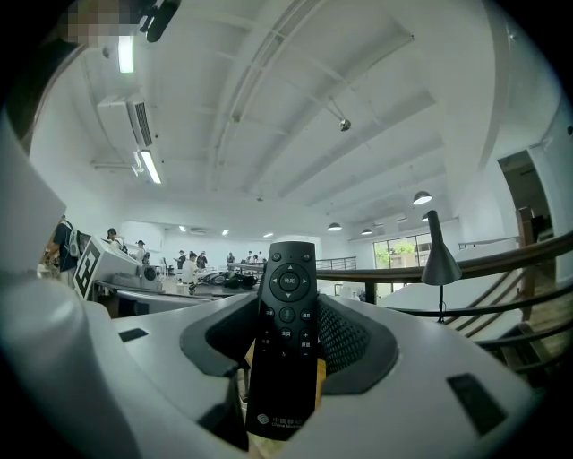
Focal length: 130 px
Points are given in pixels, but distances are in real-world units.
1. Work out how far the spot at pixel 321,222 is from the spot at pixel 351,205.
1.51 m
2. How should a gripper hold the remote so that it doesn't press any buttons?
Grip it by its side edges
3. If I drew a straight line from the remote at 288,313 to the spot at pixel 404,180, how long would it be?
5.78 m
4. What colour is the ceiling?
The ceiling is white.
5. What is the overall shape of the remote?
It is a long, thin rectangle with rounded corners.
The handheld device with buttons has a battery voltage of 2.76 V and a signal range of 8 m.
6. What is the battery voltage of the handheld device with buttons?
2.76 V
